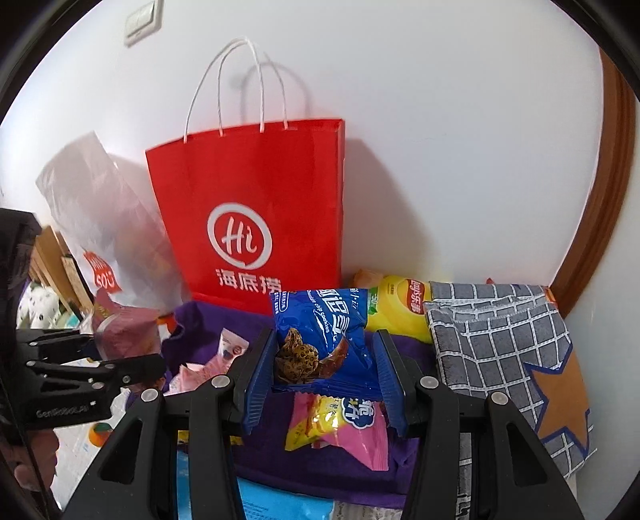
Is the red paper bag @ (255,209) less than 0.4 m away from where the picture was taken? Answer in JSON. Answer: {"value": true}
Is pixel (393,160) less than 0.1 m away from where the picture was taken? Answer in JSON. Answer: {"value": false}
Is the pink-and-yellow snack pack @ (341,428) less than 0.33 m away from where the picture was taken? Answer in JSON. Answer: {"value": true}
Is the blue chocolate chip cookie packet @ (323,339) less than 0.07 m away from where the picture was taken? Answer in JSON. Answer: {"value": false}
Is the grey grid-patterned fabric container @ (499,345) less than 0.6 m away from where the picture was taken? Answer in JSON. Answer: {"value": true}
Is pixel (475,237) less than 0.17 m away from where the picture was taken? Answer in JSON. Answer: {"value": false}
